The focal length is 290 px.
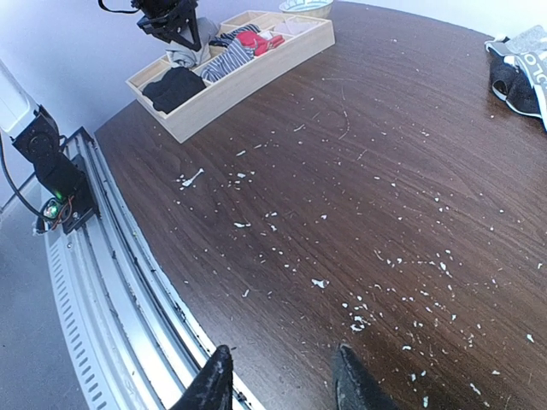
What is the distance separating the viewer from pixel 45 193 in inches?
17.30

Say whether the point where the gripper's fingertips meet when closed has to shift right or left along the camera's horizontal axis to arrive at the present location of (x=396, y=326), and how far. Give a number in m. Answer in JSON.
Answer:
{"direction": "right", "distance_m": 0.091}

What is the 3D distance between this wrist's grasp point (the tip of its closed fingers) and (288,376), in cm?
13.3

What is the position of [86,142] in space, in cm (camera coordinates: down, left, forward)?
(-13.0, 40.5, 51.6)

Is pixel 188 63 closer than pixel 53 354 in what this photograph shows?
No

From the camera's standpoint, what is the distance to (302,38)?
17.11 inches

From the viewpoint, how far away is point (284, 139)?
0.35 metres

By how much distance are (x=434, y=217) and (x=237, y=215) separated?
19.8 centimetres

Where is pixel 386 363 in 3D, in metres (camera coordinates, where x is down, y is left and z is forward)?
(0.121, -0.082, 0.186)

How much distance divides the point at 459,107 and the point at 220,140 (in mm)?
328

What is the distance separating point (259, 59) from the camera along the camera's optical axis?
407 mm

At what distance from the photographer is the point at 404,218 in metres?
0.25

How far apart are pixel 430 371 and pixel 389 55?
458 mm

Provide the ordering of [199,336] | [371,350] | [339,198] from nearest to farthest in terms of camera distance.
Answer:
[371,350] < [199,336] < [339,198]

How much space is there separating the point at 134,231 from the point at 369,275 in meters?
0.27

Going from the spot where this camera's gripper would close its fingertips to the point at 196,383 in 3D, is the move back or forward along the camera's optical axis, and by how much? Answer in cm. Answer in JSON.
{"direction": "back", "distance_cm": 2.5}

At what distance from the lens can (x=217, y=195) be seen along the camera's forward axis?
1.069 feet

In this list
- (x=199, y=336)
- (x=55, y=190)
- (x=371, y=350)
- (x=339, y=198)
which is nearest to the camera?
(x=371, y=350)

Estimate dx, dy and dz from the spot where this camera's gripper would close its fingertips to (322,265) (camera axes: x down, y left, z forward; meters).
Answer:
(-0.001, -0.038, 0.155)

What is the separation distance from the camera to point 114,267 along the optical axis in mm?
301

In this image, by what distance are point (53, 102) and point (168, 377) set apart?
0.61 m

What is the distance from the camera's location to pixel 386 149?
0.30 m

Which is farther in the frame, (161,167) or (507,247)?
(161,167)

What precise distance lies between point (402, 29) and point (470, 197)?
16.68 inches

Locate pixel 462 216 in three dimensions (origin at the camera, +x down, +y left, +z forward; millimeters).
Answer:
(13, -175, 237)

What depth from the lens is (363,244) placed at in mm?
249
